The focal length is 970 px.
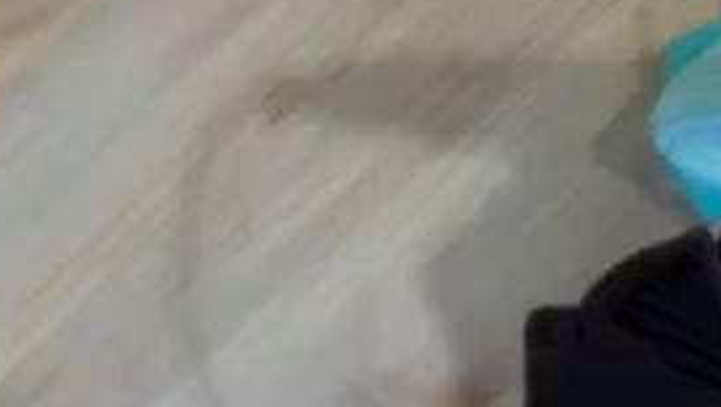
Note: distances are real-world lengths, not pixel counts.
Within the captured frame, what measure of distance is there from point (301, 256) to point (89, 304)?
88 mm

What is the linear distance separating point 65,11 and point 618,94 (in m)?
0.231

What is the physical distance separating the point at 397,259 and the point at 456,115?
0.065 metres

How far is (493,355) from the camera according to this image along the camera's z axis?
1.305 feet

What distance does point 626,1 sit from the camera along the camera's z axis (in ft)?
1.305

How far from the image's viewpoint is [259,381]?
0.407 m

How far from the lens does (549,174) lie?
1.307 feet

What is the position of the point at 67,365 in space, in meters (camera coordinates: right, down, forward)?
(-0.117, 0.066, 0.416)

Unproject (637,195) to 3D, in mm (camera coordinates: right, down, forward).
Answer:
(116, -3, 394)

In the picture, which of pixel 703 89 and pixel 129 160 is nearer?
pixel 703 89

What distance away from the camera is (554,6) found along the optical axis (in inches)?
15.78

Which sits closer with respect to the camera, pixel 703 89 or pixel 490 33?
pixel 703 89

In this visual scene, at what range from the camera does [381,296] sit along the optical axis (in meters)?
0.404

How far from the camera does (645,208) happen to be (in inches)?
15.47

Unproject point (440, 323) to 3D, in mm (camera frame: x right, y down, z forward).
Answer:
(33, 50, 400)

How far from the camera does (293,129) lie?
0.411 m

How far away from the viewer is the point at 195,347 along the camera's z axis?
411 mm

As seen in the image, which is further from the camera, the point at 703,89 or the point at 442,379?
the point at 442,379

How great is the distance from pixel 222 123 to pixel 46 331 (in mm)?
110

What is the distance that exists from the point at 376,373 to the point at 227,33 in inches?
6.06

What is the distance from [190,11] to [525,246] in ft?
0.556
